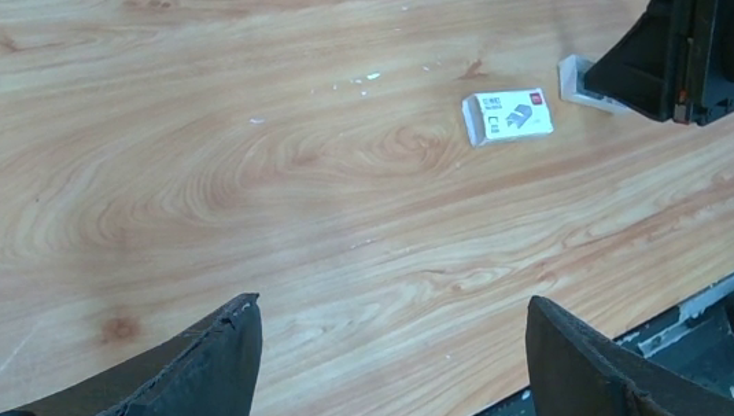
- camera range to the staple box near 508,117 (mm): 373
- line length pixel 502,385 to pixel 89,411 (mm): 316
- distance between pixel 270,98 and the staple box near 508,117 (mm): 147
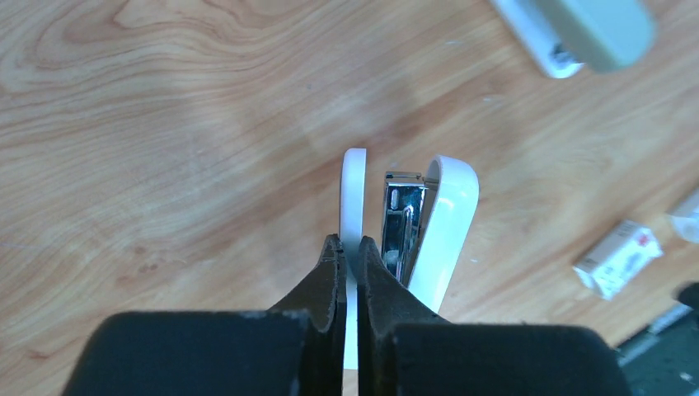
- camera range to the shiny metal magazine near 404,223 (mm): 137
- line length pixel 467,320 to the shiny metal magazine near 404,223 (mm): 158
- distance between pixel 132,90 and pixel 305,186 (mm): 95
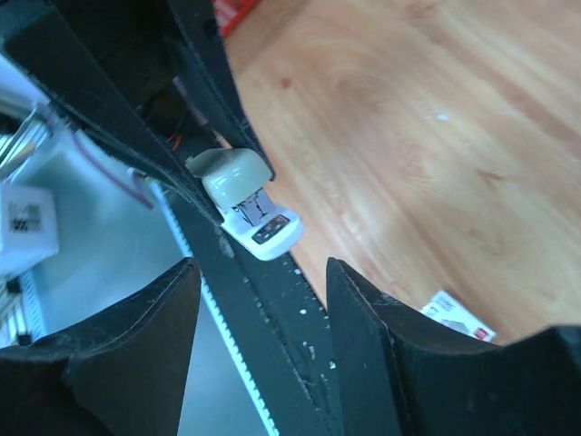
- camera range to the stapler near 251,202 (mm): 176
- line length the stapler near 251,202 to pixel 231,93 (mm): 49
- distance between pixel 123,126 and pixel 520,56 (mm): 368
